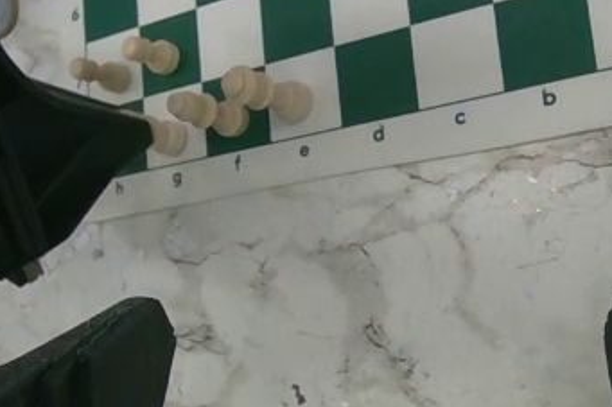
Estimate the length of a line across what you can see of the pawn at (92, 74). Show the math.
Real size ≈ 2.9 cm
Endpoints: (71, 71), (130, 80)
Apparent size = √((130 - 71)² + (80 - 71)²) = 60 px
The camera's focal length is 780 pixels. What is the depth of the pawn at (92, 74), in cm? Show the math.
Depth = focal length × real size / apparent size = 780 × 2.9 / 60 = 37.7 cm
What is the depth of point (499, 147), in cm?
30.9
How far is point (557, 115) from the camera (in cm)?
30.0
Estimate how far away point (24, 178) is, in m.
0.290
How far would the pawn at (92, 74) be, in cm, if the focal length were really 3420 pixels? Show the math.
Depth = focal length × real size / apparent size = 3420 × 2.9 / 60 = 165.3 cm
